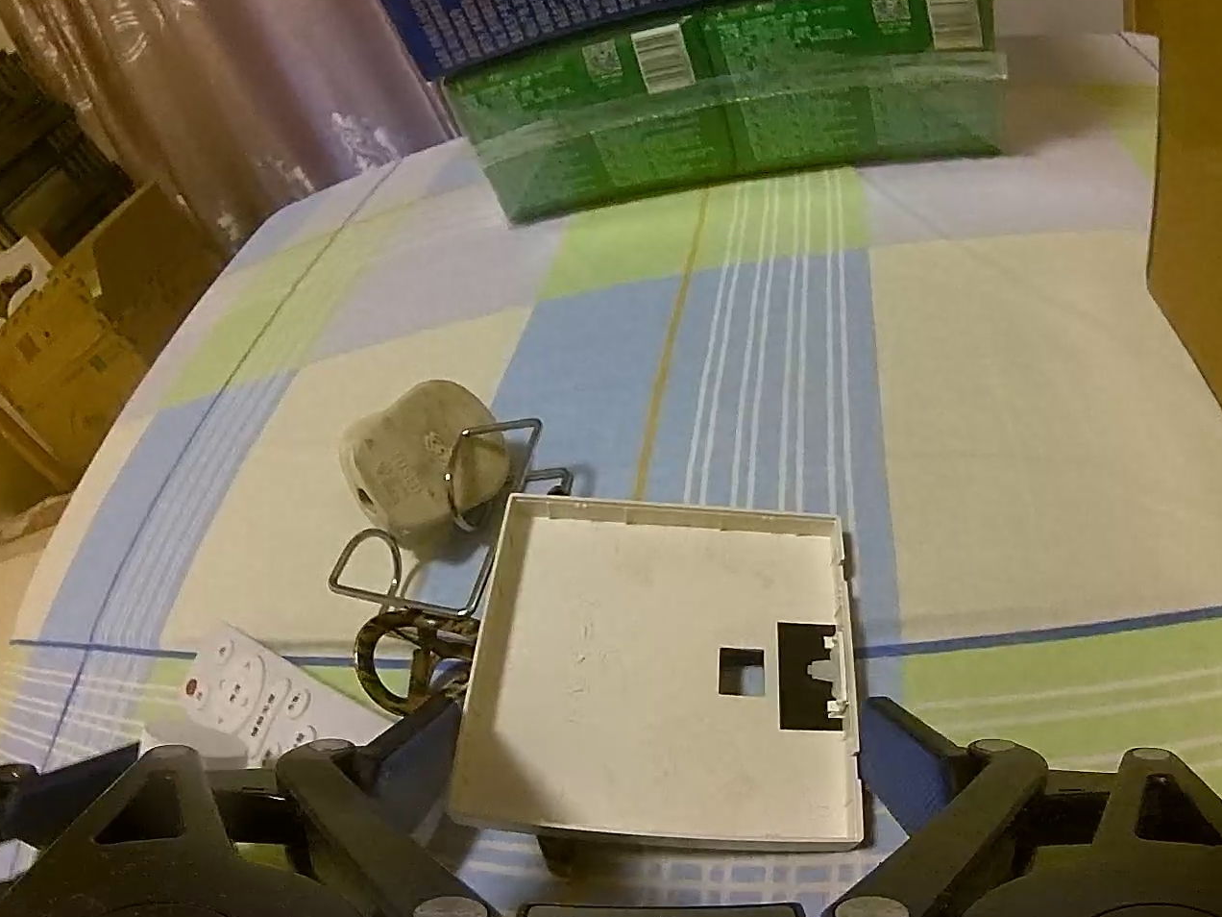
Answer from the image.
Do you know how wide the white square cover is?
8.6 centimetres
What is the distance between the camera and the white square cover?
16.5 centimetres
